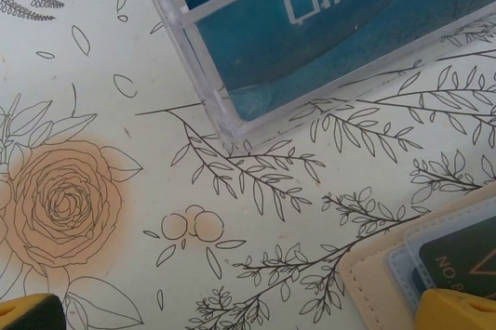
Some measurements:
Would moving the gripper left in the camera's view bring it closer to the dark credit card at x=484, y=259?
No.
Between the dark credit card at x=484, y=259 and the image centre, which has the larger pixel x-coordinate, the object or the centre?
The object.
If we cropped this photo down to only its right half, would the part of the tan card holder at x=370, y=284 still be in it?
Yes.
